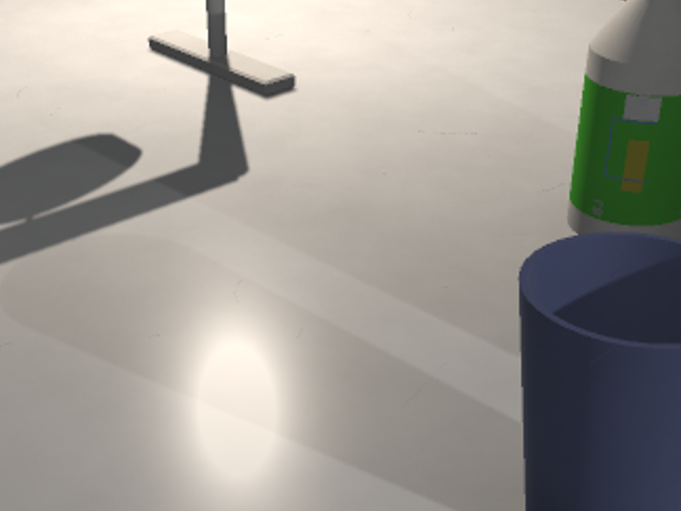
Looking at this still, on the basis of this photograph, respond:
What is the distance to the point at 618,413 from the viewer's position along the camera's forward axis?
0.40 meters

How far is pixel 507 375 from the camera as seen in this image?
0.56 meters

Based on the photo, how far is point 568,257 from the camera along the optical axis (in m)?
0.45

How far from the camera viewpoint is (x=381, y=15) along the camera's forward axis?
1078 millimetres

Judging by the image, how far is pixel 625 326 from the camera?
0.46m
